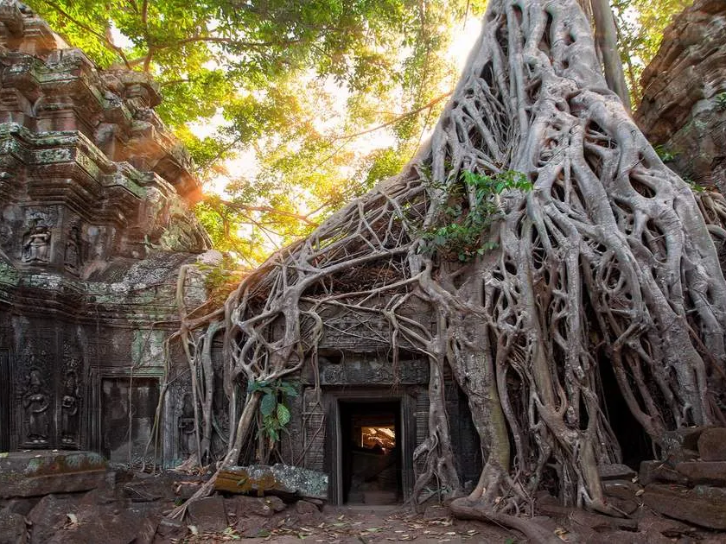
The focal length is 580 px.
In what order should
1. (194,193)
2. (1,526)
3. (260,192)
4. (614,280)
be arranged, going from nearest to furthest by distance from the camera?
1. (1,526)
2. (614,280)
3. (194,193)
4. (260,192)

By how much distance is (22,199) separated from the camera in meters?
5.88

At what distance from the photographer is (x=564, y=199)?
496 centimetres

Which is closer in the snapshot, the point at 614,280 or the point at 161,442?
the point at 614,280

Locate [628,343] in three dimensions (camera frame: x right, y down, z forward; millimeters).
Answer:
(1921, 515, 4192)

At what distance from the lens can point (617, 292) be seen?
428 centimetres

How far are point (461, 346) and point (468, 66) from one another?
12.4ft

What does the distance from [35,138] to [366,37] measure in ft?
16.7

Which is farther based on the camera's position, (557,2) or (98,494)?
(557,2)

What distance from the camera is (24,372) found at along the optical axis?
16.6 feet

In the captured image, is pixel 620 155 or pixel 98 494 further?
pixel 620 155

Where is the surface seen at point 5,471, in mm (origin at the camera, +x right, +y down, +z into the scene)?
(-2100, 1171, 3446)

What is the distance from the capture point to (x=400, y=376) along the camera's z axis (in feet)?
17.1

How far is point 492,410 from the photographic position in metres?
4.61

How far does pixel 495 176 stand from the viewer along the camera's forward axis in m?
5.06

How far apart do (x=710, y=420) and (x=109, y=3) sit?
9858 millimetres

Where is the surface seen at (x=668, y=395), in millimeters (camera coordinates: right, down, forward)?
(2089, 842, 3964)

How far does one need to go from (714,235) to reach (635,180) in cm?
79

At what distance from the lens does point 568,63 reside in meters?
5.98

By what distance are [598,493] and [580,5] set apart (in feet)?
17.3

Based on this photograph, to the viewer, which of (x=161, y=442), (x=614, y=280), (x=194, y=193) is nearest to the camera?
(x=614, y=280)

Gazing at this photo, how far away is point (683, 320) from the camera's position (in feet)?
13.1

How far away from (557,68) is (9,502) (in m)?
5.88
